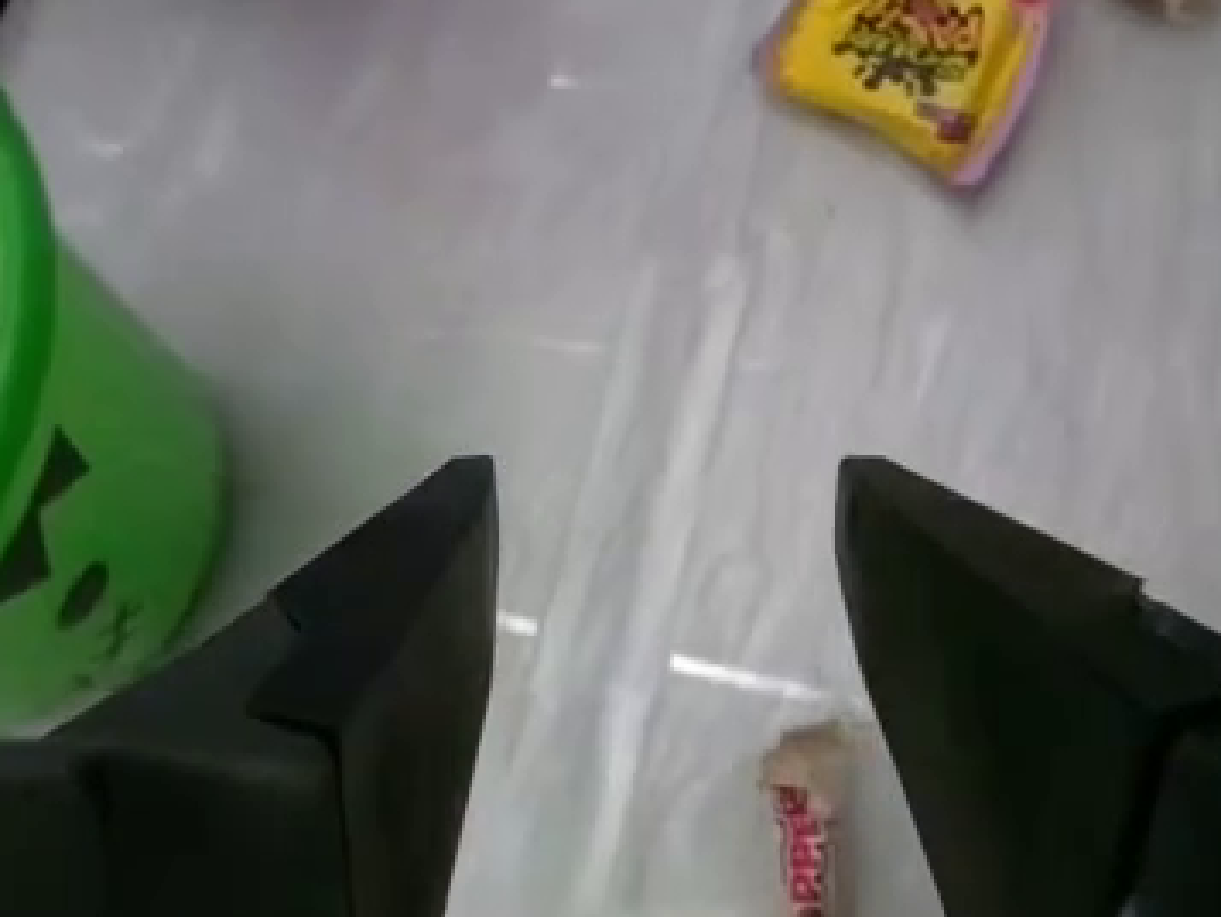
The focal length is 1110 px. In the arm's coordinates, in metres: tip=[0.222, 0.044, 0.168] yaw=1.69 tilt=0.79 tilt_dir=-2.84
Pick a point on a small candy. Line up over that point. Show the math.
Small candy: at (798, 836)
Going straight down, the gripper lands at: (748, 709)
Gap right in the picture ≈ 0.010 m
Gap up in the picture ≈ -0.027 m
Picture right, in the arm's axes = (cos(yaw), sin(yaw)) = (cos(1.69), sin(1.69)) = (-0.119, 0.993)
Picture up, in the arm's axes = (-sin(yaw), cos(yaw)) = (-0.993, -0.119)
Move = gap right × picture right + gap up × picture up = 0.010 × (-0.119, 0.993) + (-0.027) × (-0.993, -0.119) = (0.026, 0.013) m
New position = tip + move = (0.222, 0.044) + (0.026, 0.013) = (0.248, 0.057) m
Distance to move = √(0.026² + 0.013²) = 0.029 m
Lined up before moving (within 0.02 m)? 0.029 ≥ 0.02, so no
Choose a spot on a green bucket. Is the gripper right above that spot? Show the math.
Green bucket: at (117, 443)
Going straight down, the gripper lands at: (748, 709)
Gap right in the picture ≈ -0.128 m
Gap up in the picture ≈ 0.049 m
Picture right, in the arm's axes = (cos(yaw), sin(yaw)) = (cos(1.69), sin(1.69)) = (-0.119, 0.993)
Picture up, in the arm's axes = (-sin(yaw), cos(yaw)) = (-0.993, -0.119)
Move = gap right × picture right + gap up × picture up = -0.128 × (-0.119, 0.993) + 0.049 × (-0.993, -0.119) = (-0.033, -0.133) m
New position = tip + move = (0.222, 0.044) + (-0.033, -0.133) = (0.189, -0.089) m
Distance to move = √((-0.033)² + (-0.133)²) = 0.137 m
Lined up (within 0.02 m)? 0.137 ≥ 0.02, so no
